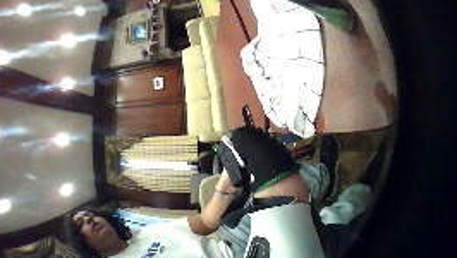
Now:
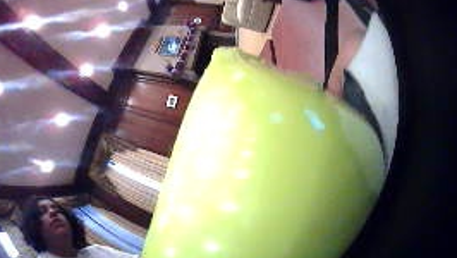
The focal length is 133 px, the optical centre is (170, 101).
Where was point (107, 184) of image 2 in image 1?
[128, 183]
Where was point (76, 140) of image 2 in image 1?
[83, 154]
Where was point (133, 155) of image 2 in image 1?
[141, 146]
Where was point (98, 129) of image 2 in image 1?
[99, 136]
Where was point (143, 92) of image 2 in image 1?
[128, 84]
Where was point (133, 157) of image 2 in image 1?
[141, 148]
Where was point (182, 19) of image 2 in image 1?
[141, 4]
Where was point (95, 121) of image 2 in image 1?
[93, 129]
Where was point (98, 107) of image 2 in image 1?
[91, 115]
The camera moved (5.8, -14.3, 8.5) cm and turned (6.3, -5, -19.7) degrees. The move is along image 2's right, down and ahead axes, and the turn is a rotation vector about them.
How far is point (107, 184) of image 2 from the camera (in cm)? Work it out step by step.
Match in image 1: (128, 183)
Lens distortion: too large to triangulate
Estimated depth: about 343.5 cm
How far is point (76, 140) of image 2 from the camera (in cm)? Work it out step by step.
Match in image 1: (83, 154)
Lens distortion: too large to triangulate
Estimated depth: about 353.6 cm
